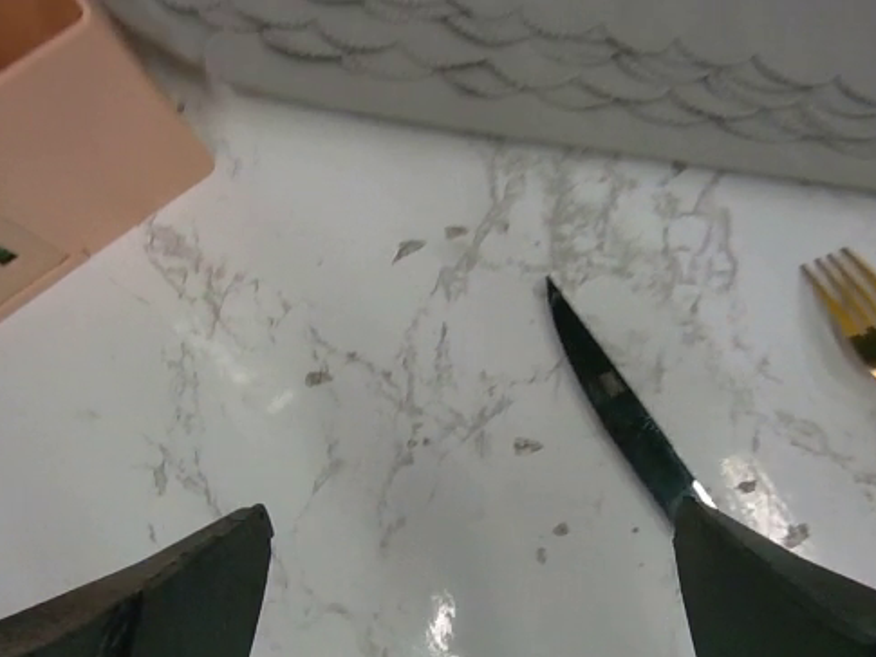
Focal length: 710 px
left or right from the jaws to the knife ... right
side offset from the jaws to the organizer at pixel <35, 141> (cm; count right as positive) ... -14.1
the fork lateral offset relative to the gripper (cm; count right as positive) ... 14.8
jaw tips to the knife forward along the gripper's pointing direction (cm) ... 9.0
